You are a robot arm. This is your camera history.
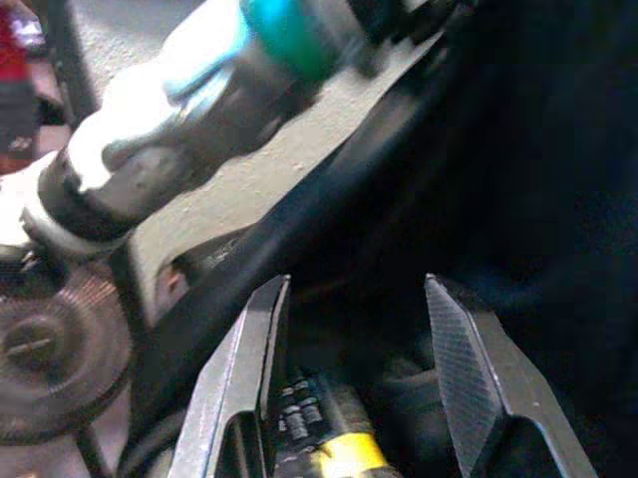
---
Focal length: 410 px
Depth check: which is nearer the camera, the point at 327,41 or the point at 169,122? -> The point at 327,41.
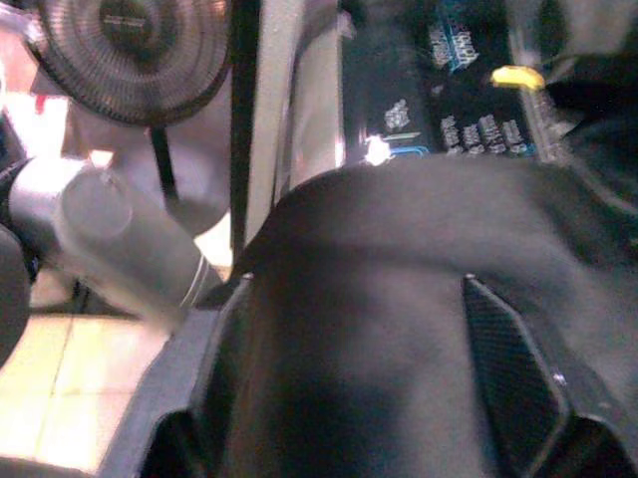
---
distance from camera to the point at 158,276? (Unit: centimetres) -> 37.2 cm.
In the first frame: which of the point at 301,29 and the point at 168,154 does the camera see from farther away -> The point at 168,154.
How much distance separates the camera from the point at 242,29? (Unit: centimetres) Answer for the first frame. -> 15.0 cm.
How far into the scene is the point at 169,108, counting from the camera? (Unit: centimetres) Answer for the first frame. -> 17.1 cm.
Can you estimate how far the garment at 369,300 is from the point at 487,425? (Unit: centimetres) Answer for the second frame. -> 4.0 cm.
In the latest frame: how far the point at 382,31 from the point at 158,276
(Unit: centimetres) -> 28.8 cm.
